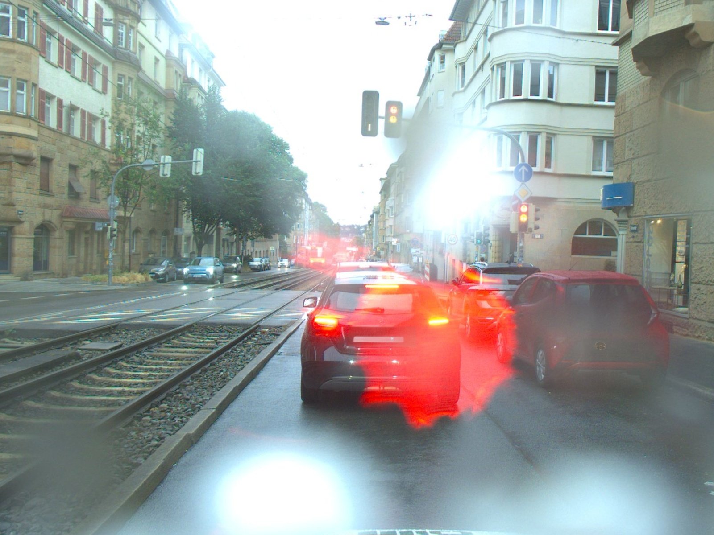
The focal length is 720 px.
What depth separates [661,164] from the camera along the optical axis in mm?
16368

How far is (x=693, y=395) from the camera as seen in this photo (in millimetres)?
8725

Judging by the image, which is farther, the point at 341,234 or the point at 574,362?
the point at 574,362

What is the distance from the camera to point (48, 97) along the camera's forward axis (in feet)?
126

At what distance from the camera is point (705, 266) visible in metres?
14.1

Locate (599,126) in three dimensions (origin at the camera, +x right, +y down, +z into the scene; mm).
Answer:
(11596, -6409, 34093)

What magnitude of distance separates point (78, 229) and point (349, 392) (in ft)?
127

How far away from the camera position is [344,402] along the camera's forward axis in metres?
7.54

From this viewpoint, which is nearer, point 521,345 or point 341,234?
point 341,234

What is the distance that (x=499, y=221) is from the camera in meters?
34.7

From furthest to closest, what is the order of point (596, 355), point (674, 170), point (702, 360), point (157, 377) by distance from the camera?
point (674, 170)
point (702, 360)
point (157, 377)
point (596, 355)

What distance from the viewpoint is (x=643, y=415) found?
27.3 feet

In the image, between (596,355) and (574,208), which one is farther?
(574,208)

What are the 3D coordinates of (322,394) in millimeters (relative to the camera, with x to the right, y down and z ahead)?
(-365, 1306, 7768)

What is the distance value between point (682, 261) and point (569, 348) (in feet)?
37.6

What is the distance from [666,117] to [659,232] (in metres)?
2.56

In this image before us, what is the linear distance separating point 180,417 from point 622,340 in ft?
17.7

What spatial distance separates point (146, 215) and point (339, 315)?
5083 centimetres

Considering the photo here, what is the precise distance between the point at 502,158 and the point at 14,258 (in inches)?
947

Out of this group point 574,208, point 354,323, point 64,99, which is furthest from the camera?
point 64,99

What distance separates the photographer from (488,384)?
9255 millimetres

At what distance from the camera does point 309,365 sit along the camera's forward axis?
24.6 feet

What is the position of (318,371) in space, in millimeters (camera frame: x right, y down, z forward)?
(-393, 1026, 7508)
